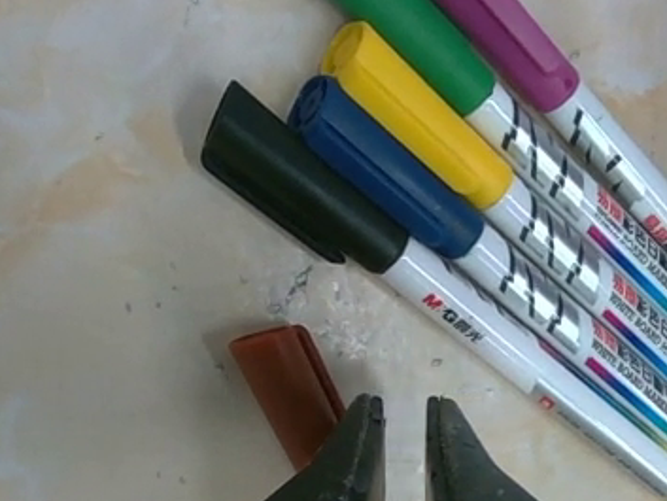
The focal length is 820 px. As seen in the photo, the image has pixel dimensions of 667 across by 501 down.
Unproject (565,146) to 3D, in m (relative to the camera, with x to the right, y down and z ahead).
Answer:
(0.049, -0.022, 0.170)

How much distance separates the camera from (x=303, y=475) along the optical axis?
0.105m

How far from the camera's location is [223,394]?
0.149m

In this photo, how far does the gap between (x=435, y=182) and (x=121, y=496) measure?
79mm

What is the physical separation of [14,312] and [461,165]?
8.2 cm

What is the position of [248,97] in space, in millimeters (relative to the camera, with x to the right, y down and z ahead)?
(-14, -25, 140)

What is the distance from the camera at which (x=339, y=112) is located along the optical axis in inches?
5.66

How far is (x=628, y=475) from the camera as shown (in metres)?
0.183

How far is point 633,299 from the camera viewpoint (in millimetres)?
169

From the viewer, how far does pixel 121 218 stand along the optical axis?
0.142 metres

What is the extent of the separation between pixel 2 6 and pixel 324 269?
68 mm

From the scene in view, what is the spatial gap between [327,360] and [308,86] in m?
0.051

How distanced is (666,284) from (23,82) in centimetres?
13.1

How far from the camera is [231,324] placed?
0.489ft

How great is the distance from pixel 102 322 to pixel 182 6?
55mm

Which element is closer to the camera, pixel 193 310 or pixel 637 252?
pixel 193 310

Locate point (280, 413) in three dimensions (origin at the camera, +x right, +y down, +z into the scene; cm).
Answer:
(-0.9, 3.0, 14.7)

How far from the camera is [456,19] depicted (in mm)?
155

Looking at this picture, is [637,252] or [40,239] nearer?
[40,239]

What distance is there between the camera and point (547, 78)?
0.519ft
